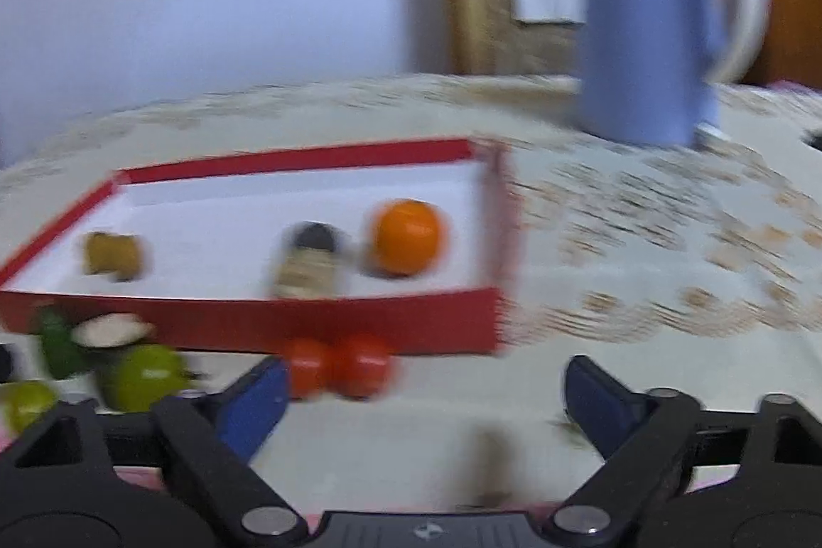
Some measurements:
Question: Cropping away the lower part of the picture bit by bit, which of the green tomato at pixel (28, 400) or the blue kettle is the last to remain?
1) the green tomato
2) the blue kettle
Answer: 2) the blue kettle

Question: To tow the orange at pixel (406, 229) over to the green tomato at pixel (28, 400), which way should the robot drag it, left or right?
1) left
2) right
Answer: 1) left

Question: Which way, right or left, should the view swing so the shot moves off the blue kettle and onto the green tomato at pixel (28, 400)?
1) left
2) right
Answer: 1) left

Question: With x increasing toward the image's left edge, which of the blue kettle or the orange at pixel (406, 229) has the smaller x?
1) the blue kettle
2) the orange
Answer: 1) the blue kettle

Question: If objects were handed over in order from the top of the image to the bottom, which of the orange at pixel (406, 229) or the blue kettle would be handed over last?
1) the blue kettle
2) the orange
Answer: 2) the orange

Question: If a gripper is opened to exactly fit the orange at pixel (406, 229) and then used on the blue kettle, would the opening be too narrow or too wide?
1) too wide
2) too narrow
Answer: 2) too narrow

